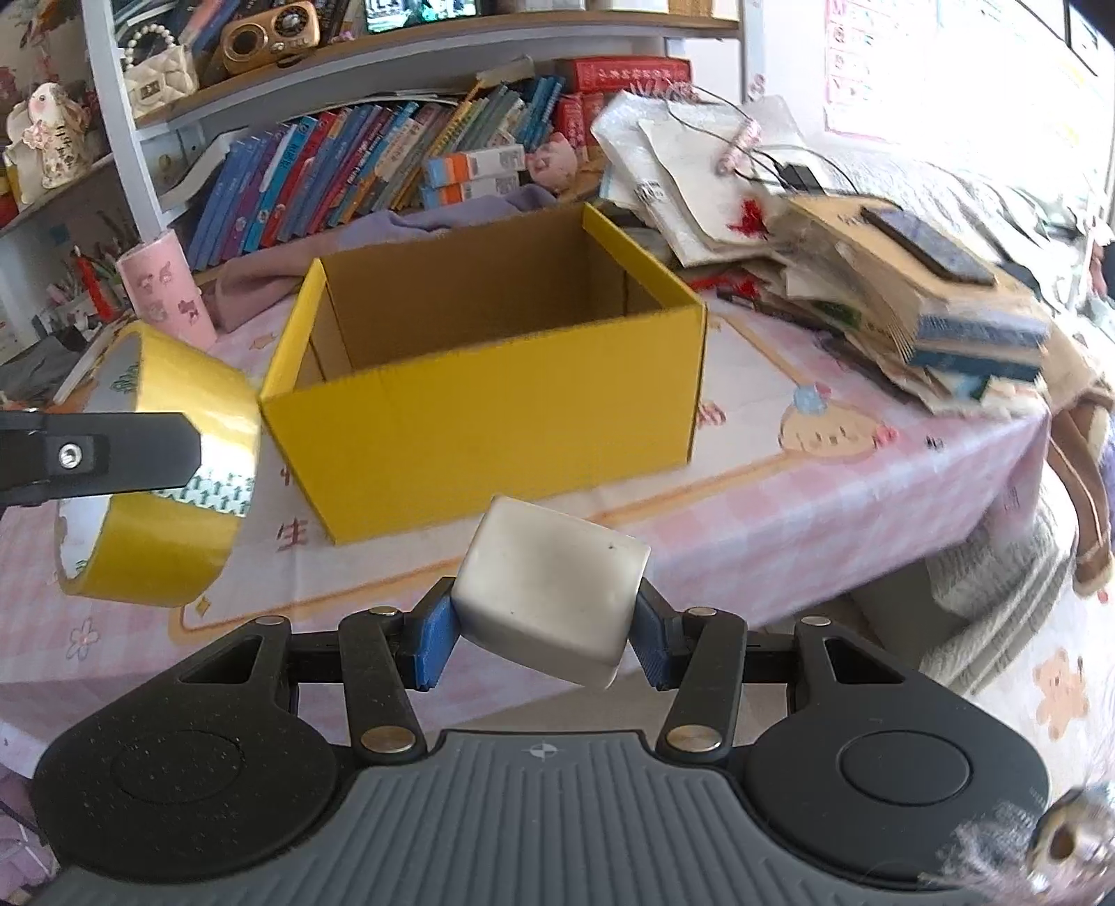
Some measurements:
the box near (524, 357) vs the tape roll closest	the tape roll
width of the white block in scene	43 millimeters
real distance the white block near (548, 586) to the tape roll near (157, 548)	101 millimeters
the white block range from camera	120 millimeters
